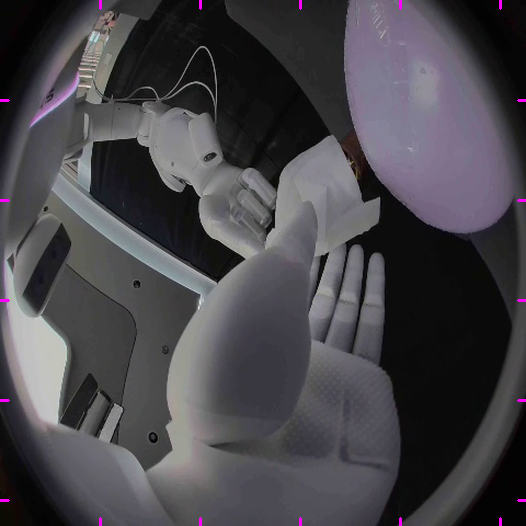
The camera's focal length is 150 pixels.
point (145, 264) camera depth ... 1.24 metres.
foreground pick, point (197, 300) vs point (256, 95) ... Point (256, 95).
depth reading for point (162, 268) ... 1.38 metres.
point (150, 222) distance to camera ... 1.24 metres.
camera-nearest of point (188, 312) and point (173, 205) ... Point (173, 205).
